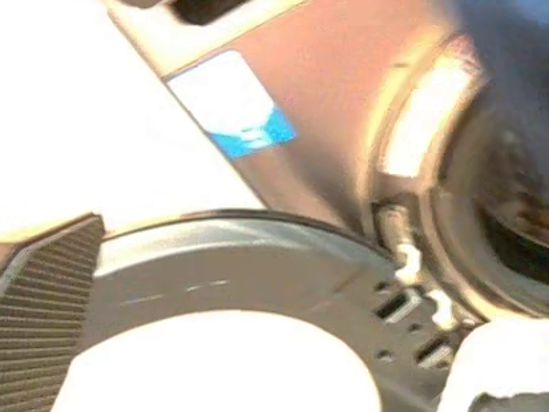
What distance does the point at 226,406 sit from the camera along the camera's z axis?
1.172ft

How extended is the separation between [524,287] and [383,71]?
0.799 feet

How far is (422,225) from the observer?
411mm

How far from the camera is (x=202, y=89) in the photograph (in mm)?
350

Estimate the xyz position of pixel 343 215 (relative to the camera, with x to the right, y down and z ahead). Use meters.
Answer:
(0.055, 0.008, 0.413)

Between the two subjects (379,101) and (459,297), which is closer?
(379,101)

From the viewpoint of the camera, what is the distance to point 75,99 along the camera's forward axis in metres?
0.343

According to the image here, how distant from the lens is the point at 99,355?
0.343 m

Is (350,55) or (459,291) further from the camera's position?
(459,291)

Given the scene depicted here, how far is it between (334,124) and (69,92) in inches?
6.96

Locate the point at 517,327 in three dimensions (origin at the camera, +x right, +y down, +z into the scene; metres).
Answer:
(0.212, 0.106, 0.453)

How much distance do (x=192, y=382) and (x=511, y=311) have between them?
11.02 inches

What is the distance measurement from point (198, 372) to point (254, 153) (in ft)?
0.513

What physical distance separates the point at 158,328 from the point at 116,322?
2.8cm

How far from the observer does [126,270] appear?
0.331 m

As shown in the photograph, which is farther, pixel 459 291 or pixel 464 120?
pixel 459 291

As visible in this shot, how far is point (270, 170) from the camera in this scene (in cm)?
39.0

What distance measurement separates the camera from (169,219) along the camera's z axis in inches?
13.91

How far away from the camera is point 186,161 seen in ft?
1.246

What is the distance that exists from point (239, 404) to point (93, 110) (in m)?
0.223

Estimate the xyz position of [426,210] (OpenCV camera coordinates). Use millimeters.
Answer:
(117, 3, 398)
